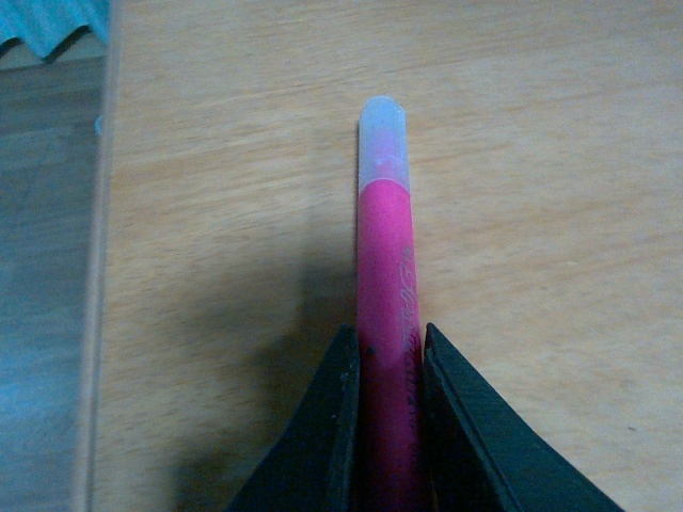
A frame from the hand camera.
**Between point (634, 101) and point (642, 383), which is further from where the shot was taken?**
Point (634, 101)

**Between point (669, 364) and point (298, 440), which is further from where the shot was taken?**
Point (669, 364)

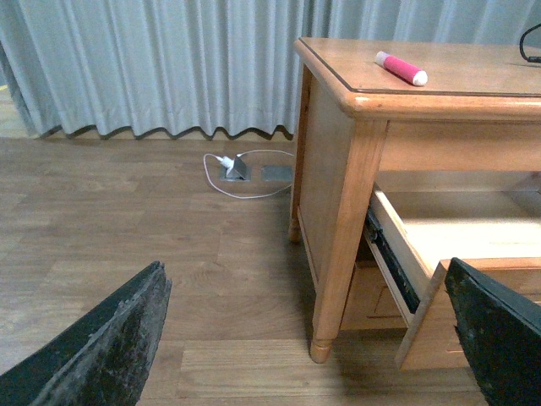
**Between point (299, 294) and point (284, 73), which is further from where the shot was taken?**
Point (284, 73)

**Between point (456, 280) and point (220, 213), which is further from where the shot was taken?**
Point (220, 213)

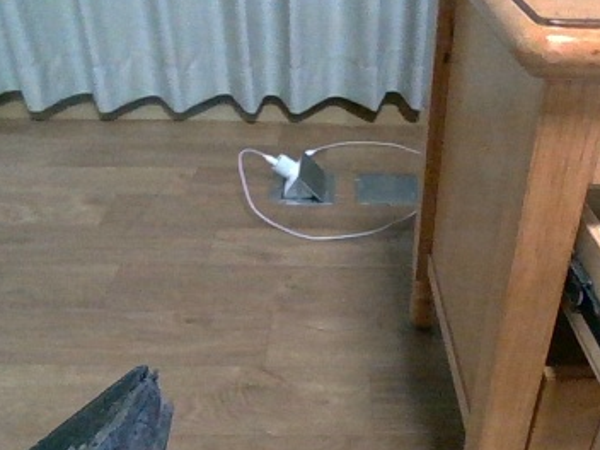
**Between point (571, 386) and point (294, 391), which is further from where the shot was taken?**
Point (294, 391)

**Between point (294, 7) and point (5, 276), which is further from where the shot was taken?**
Point (294, 7)

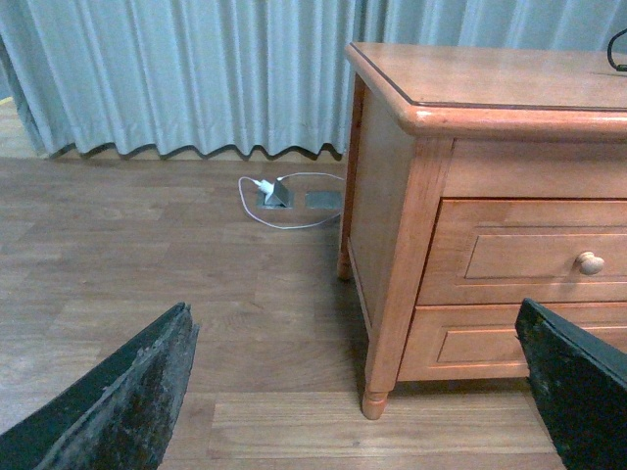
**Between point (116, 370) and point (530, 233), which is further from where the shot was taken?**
Point (530, 233)

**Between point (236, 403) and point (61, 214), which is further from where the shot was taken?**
Point (61, 214)

